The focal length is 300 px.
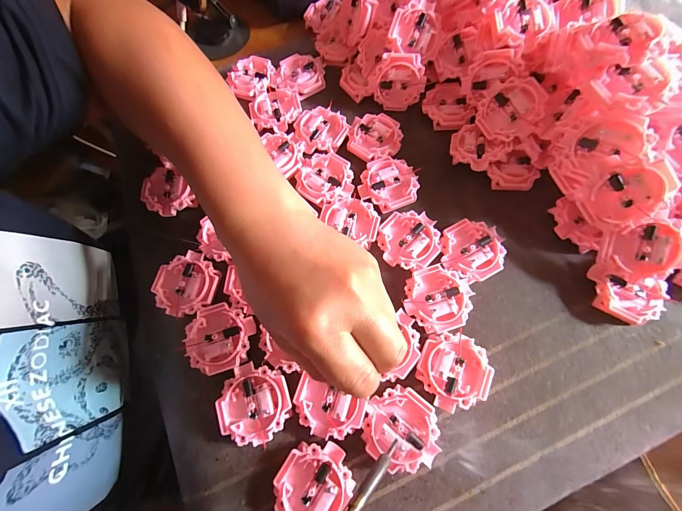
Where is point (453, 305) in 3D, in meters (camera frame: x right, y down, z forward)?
(0.090, 0.039, 0.239)

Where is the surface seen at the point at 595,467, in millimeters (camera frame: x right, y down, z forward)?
(180, 150, 213)

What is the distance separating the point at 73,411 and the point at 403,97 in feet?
1.29

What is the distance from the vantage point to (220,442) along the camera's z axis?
226mm

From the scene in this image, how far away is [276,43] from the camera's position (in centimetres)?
36.8

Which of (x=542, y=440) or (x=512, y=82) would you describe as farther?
(x=512, y=82)

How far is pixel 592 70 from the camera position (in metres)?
0.23

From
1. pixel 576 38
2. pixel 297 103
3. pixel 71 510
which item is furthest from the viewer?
pixel 297 103

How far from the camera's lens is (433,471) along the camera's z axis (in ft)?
0.70

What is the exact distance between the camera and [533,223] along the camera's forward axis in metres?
0.28

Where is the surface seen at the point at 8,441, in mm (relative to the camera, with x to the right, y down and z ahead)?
(-190, 107, 172)

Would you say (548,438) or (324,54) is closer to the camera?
(548,438)

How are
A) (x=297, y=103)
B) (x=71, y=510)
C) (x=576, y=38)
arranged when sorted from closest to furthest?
(x=71, y=510) → (x=576, y=38) → (x=297, y=103)

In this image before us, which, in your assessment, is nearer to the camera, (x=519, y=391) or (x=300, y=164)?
(x=519, y=391)

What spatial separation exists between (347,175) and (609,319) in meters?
0.25

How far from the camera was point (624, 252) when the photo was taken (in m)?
0.23

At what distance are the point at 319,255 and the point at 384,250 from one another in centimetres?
10.8

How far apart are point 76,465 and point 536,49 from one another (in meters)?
0.49

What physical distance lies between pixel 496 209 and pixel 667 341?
16.4 centimetres

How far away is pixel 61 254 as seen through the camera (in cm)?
23.4

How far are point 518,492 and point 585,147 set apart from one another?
0.26 m

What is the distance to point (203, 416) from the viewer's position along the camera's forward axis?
23.2 centimetres

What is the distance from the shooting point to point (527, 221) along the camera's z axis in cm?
27.6
